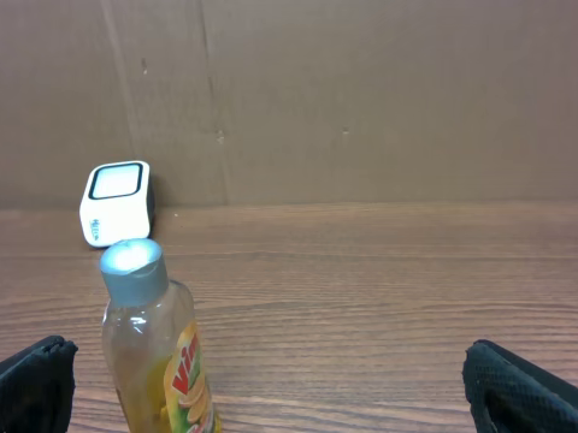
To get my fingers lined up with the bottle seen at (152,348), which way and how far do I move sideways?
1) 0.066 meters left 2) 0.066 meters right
1

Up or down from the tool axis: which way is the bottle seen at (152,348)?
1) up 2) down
2

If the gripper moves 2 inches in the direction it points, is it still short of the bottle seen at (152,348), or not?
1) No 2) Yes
2

